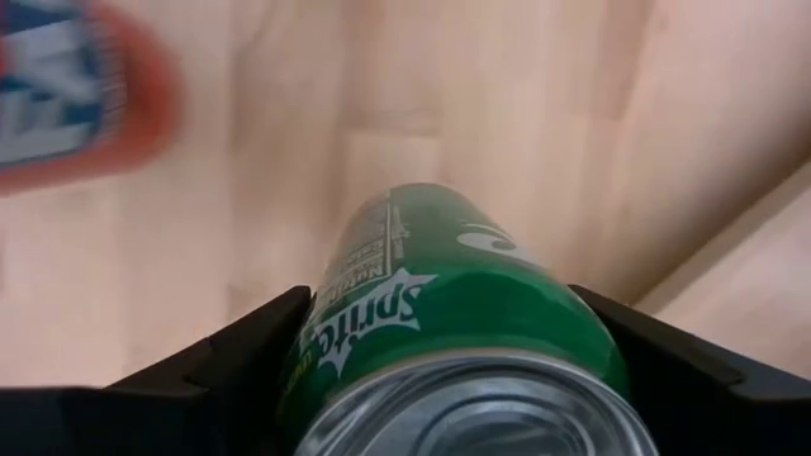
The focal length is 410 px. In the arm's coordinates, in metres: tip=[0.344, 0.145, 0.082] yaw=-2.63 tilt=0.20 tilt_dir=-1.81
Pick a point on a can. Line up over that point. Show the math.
Can: pixel (463, 322)
Where the gripper would land: (442, 301)
Gap right in the picture ≈ -0.008 m (measured in the arm's xy plane; from this camera angle, the point appears right of the landing spot)
Gap up in the picture ≈ 0.015 m (measured in the arm's xy plane; from this camera angle, the point appears below the landing spot)
Picture right, in the arm's axes = (cos(yaw), sin(yaw)) = (cos(-2.63), sin(-2.63)) = (-0.872, -0.490)
Picture up, in the arm's axes = (-sin(yaw), cos(yaw)) = (0.490, -0.872)
Move = gap right × picture right + gap up × picture up = -0.008 × (-0.872, -0.490) + 0.015 × (0.490, -0.872) = (0.014, -0.009) m
New position = tip + move = (0.344, 0.145) + (0.014, -0.009) = (0.358, 0.136) m
Distance to move = √(0.014² + (-0.009)²) = 0.017 m
Lined up before moving (within 0.02 m)? 0.017 < 0.02, so yes
